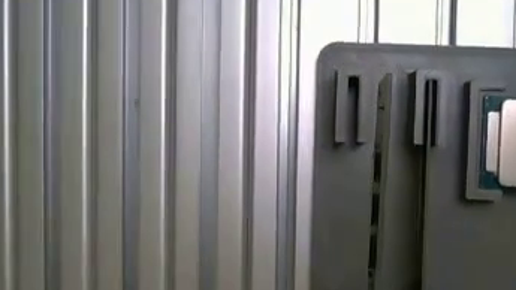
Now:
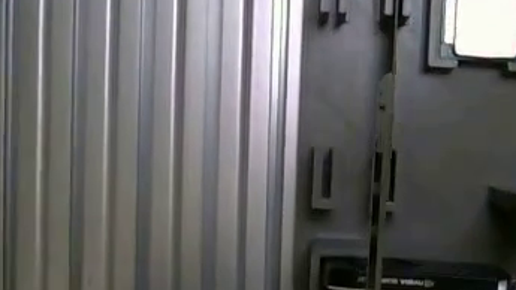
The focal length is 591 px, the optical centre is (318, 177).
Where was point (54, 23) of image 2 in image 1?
[22, 147]
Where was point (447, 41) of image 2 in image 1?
[489, 168]
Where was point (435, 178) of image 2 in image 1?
out of view
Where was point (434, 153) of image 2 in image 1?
out of view
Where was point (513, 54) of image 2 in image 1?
out of view
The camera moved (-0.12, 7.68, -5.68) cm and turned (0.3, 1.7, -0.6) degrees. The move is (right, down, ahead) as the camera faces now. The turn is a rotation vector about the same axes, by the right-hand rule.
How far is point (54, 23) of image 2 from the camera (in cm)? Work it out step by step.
Same point in image 1: (22, 147)
Lens distortion: small
Without the rotation = (22, 147) rotated by (-0.3, -1.7, 0.6) degrees = (0, 146)
Parallax in y = 146 - 23 = 123 px
Pixels from centre = 146 - 177 = -31 px
Depth = (focal length · move down - pixels from centre · move ahead) / parallax = (591 · 7.68 - (-31) · (-5.68)) / 123 = (4538.88 - 176.08) / 123 = 4362.8 / 123 = 35.5 cm
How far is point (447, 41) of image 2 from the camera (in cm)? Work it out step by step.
Same point in image 1: (489, 168)
Lens distortion: small
Without the rotation = (489, 168) rotated by (-0.3, -1.7, 0.6) degrees = (470, 173)
Parallax in y = 173 - 41 = 132 px
Pixels from centre = 173 - 177 = -4 px
Depth = (focal length · move down - pixels from centre · move ahead) / parallax = (591 · 7.68 - (-4) · (-5.68)) / 132 = (4538.88 - 22.72) / 132 = 4516.16 / 132 = 34.2 cm
